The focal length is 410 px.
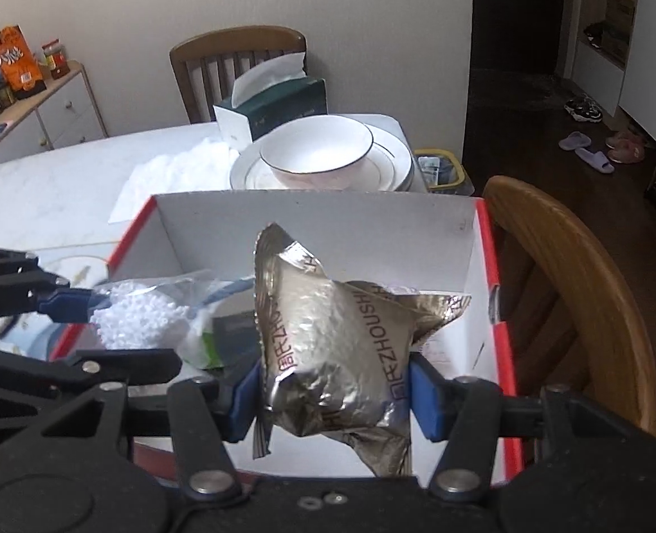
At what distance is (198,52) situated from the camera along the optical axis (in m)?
1.132

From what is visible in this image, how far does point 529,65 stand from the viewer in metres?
2.528

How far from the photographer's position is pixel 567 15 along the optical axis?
85.11 inches

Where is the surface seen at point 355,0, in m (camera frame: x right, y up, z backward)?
(0.076, 0.777, -1.051)

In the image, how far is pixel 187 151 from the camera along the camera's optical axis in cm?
60.5

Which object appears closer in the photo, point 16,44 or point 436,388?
point 436,388

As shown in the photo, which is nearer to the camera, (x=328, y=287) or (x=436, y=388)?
(x=436, y=388)

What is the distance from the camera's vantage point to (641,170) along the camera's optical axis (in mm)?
1729

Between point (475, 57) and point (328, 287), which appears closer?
point (328, 287)

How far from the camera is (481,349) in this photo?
0.857 feet

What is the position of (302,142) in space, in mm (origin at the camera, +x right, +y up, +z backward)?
(-28, 136, -445)

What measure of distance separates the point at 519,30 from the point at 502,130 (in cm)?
101.0

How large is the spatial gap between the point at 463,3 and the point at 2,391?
1341 millimetres

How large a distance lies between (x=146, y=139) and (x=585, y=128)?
234.6 cm

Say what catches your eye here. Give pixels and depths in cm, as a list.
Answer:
- crinkled silver foil packet (341, 340): 13.2 cm
- green tissue box (279, 104): 54.6 cm

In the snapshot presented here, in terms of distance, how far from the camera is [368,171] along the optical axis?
0.452 m

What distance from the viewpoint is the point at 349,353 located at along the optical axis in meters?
0.130

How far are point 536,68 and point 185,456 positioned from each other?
10.707ft
